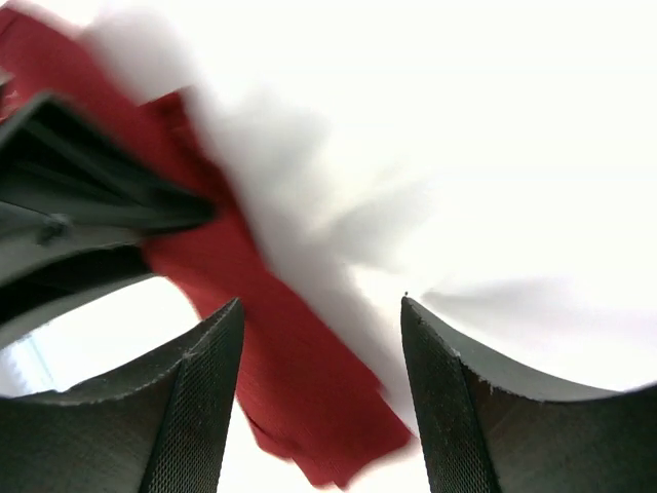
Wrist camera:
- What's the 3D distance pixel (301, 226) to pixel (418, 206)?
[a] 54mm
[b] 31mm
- [a] 54mm
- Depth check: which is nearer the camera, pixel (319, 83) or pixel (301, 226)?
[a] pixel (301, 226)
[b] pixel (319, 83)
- [b] pixel (319, 83)
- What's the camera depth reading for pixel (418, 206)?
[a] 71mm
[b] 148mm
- [b] 148mm
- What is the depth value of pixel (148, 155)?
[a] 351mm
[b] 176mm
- [b] 176mm
